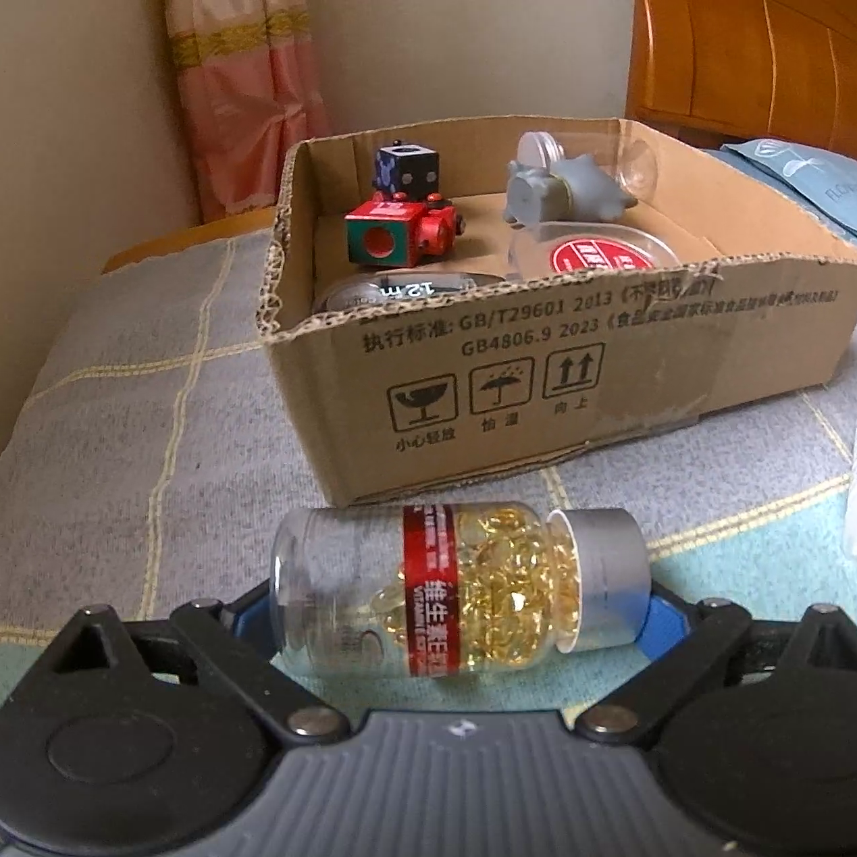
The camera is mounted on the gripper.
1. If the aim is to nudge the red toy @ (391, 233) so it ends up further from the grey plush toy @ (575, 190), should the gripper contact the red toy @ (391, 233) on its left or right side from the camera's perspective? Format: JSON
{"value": "right"}
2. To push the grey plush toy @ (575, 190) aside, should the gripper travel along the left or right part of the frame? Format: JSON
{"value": "right"}
